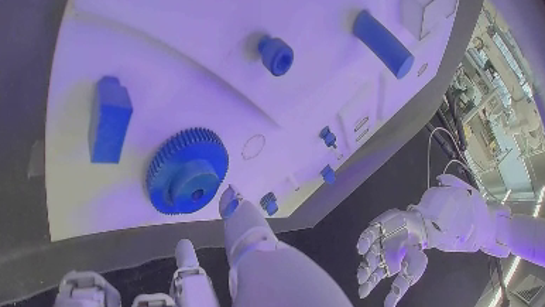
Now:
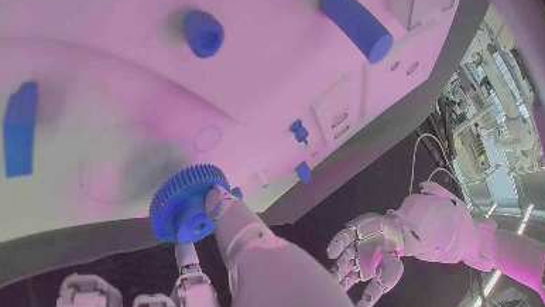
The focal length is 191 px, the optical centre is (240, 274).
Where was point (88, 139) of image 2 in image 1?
[155, 140]
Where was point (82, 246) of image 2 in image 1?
[129, 251]
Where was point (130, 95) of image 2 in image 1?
[198, 102]
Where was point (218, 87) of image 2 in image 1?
[273, 99]
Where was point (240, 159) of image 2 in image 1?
[277, 164]
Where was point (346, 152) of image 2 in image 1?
[365, 152]
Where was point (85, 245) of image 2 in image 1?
[132, 249]
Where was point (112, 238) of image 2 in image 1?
[157, 243]
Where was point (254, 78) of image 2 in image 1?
[300, 91]
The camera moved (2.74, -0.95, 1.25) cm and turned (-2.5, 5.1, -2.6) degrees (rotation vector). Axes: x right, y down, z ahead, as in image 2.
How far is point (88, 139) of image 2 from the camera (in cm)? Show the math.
Match in image 1: (155, 140)
Lens distortion: too large to triangulate
Depth by eye ~ 7.2 cm
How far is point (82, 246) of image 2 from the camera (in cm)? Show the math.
Match in image 1: (129, 251)
Lens distortion: too large to triangulate
Depth by eye ~ 14.1 cm
